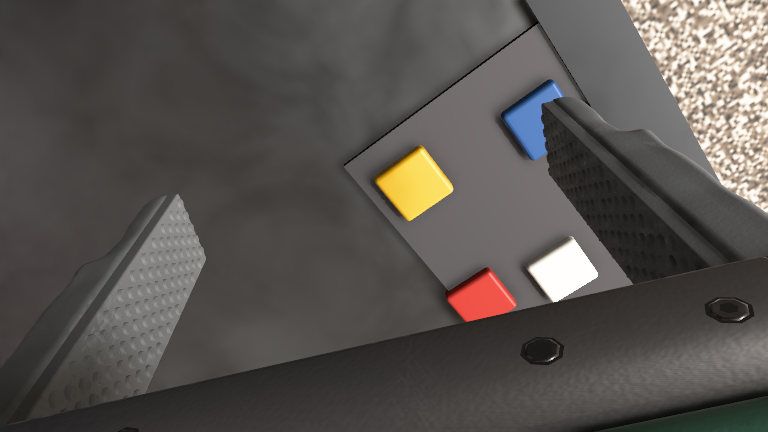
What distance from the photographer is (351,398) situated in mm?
69

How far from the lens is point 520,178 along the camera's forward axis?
0.271m

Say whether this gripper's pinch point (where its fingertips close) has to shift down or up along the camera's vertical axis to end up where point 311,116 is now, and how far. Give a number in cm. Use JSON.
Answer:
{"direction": "up", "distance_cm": 3.3}

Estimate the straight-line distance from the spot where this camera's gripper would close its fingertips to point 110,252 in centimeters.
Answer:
7.4

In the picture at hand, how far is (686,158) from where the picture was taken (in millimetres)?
123

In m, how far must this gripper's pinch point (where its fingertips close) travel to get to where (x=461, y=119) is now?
0.088

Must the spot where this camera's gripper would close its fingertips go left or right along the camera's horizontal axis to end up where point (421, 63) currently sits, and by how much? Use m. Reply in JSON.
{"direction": "right", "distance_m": 0.021}

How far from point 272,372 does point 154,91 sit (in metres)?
0.205

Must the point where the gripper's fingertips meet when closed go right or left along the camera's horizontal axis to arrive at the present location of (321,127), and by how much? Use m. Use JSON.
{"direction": "left", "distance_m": 0.021}

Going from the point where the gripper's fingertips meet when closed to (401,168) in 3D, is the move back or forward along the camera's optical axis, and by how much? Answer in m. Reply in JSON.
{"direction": "forward", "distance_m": 0.076}

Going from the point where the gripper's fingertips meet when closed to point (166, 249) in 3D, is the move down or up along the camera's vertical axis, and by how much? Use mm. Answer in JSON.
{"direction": "down", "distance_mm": 19}

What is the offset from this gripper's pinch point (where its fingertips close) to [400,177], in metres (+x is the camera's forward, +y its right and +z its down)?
(0.078, 0.013, -0.007)

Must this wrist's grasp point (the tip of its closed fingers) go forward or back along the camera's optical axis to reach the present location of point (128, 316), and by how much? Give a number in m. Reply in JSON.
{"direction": "back", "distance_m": 0.047}

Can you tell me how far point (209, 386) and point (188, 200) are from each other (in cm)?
20.9

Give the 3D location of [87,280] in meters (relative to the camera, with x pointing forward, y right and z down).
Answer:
(0.141, -0.069, 0.015)

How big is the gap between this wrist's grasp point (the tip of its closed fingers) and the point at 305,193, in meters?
0.093

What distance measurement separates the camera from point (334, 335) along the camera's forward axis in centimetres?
30.8

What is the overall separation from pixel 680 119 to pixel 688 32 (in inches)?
38.33

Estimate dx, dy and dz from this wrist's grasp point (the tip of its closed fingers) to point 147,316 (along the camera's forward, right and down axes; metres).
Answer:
(-0.039, -0.051, 0.034)

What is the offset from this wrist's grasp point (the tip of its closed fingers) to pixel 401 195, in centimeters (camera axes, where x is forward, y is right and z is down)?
(8.2, 1.3, 0.1)
